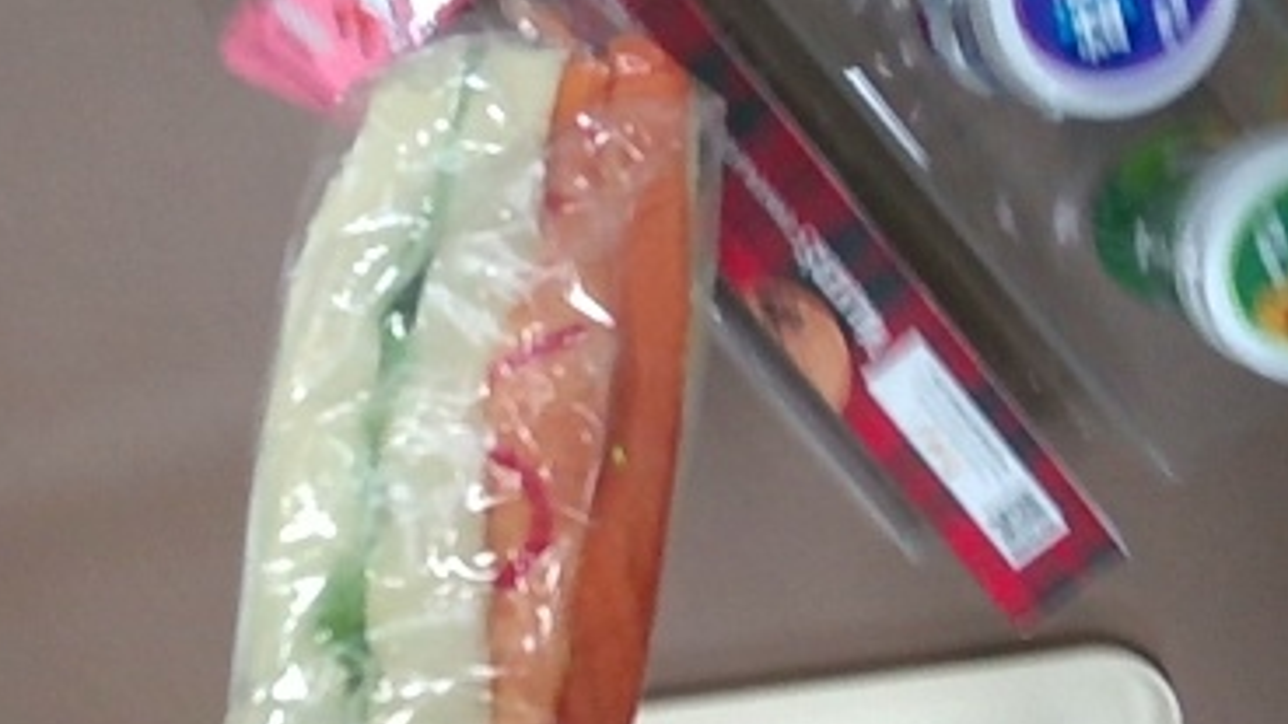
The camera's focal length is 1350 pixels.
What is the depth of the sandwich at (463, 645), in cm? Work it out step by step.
Physical size ~ 4.3 cm
Endpoints: (244, 598), (641, 684)
Size in pixels = sqrt((641 - 244)**2 + (684 - 598)**2) = 406 px
Distance = focal length * physical size / size in pixels = 1350 * 4.3 / 406 = 14.3 cm
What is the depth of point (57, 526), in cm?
53.7
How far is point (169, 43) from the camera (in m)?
0.48
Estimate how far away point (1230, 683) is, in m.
0.52
